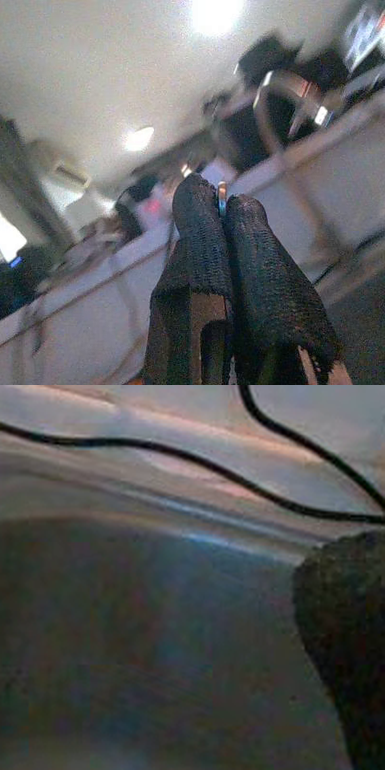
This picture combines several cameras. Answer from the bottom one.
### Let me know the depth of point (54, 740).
0.425 m

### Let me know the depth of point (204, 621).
0.432 m

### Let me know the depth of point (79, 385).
0.501 m

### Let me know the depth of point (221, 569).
0.424 m

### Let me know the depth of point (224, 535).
0.424 m

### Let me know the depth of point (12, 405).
0.501 m

